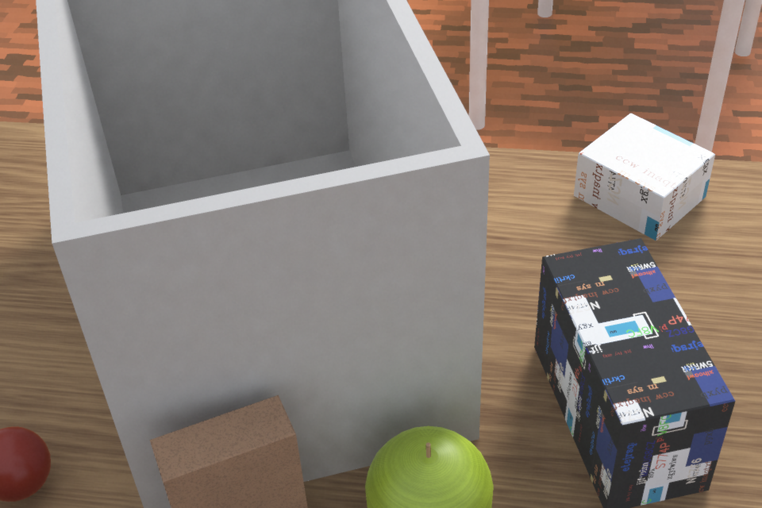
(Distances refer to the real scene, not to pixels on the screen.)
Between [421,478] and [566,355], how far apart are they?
0.415 feet

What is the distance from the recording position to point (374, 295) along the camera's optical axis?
0.549 m

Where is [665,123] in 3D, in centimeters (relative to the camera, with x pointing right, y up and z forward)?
(48.8, 22.4, 187.1)

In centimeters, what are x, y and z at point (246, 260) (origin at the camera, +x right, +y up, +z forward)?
(-6.3, -0.3, 51.0)

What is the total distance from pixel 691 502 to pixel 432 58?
0.291 meters

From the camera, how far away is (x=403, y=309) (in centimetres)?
56.2

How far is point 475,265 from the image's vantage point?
0.553m

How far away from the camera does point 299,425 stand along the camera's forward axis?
0.604 metres

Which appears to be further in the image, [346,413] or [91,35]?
[91,35]

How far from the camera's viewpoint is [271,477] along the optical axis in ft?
1.857

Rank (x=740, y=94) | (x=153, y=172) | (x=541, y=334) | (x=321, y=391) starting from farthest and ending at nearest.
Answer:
(x=740, y=94) → (x=153, y=172) → (x=541, y=334) → (x=321, y=391)

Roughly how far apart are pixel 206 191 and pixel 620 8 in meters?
1.503

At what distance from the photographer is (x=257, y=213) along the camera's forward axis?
0.493 metres

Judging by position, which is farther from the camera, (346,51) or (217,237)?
(346,51)

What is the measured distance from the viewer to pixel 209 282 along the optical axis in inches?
20.23

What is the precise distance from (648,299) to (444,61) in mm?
1462

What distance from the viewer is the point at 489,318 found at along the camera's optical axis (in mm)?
728

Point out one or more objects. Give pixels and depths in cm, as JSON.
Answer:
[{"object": "box", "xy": [629, 375], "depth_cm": 58.2}]
